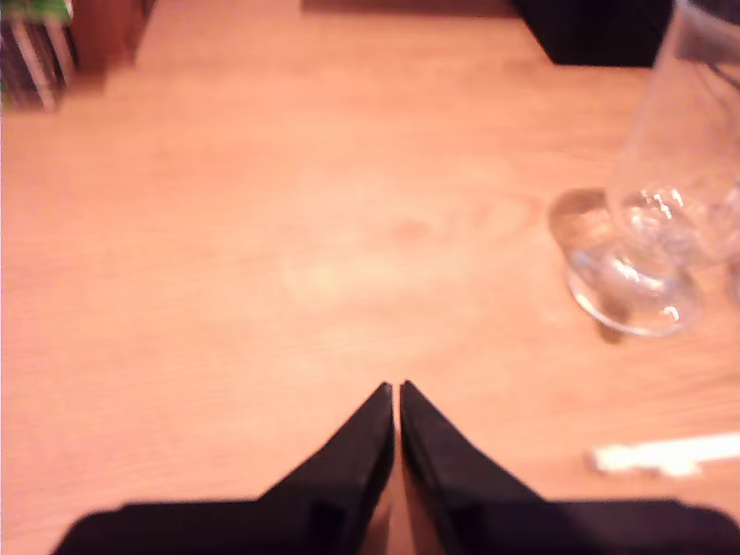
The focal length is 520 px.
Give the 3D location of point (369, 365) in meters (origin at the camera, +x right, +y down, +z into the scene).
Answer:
(-0.005, 0.028, 0.188)

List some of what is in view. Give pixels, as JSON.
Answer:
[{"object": "glass cup", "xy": [630, 285]}]

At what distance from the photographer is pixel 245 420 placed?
0.560 feet

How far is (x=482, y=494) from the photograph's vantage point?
80 millimetres

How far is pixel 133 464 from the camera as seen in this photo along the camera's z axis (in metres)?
0.16

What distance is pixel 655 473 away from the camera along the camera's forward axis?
167mm

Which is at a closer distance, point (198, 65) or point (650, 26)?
point (198, 65)

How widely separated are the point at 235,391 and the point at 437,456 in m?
0.10

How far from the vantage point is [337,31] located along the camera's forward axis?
407mm

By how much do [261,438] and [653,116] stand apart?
162 mm

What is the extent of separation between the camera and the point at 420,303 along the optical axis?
21.2cm

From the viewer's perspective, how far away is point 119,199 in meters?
0.25

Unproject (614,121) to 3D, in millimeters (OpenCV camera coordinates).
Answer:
(145, -105, 330)

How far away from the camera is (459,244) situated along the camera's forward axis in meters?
0.24

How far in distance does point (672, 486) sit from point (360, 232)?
154 millimetres

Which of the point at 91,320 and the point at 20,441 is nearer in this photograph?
the point at 20,441

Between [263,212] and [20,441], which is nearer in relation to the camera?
[20,441]

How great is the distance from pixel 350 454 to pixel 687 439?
13.8cm
